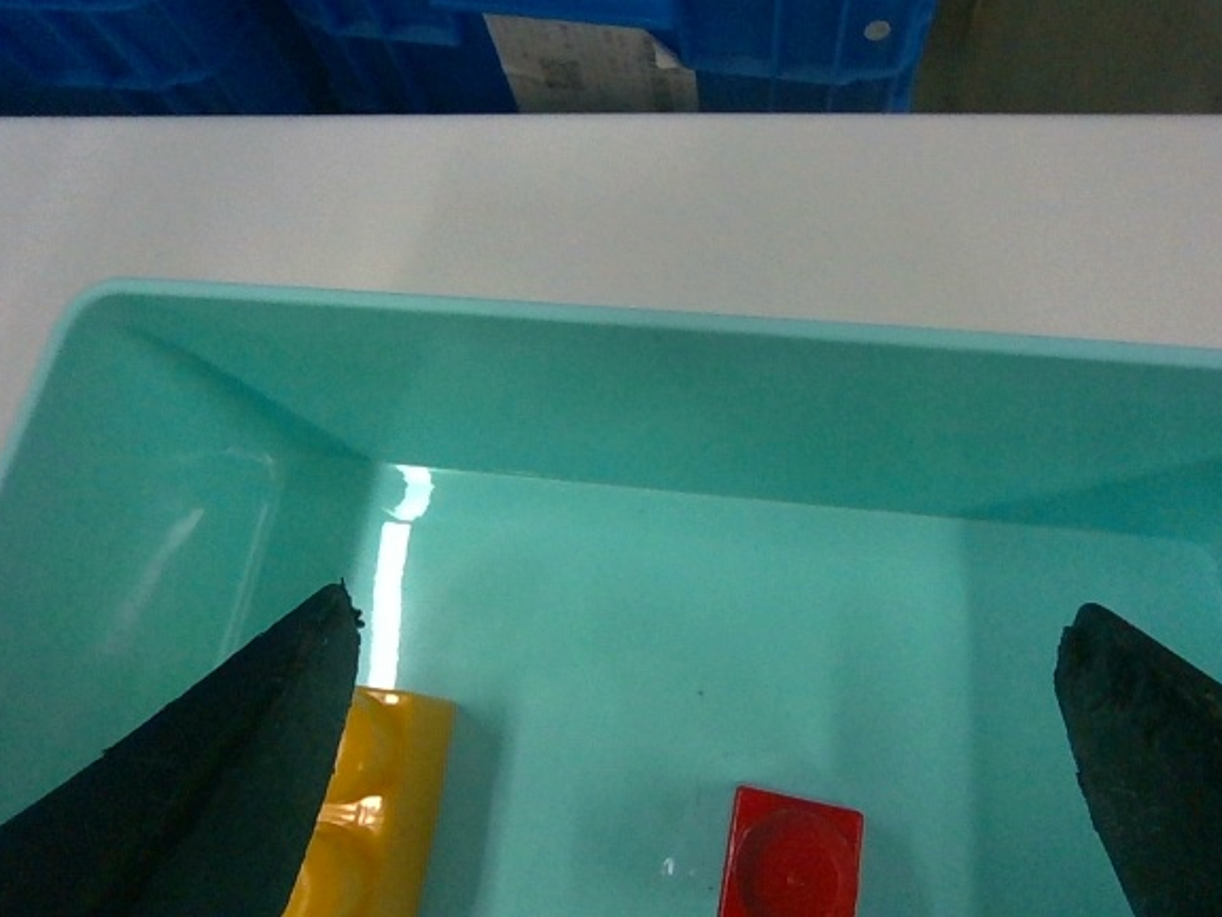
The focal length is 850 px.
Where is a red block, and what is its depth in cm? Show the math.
Position in the image: (794, 848)
Edge pixels: (728, 850), (858, 865)
Size in pixels = √((858 - 728)² + (865 - 850)²) = 131 px
Actual size ≈ 2.7 cm
Depth = focal length · actual size / size in pixels = 850 · 2.7 / 131 = 17.5 cm
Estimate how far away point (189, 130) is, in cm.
35.8
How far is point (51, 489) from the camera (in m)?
0.19
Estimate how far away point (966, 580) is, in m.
0.25
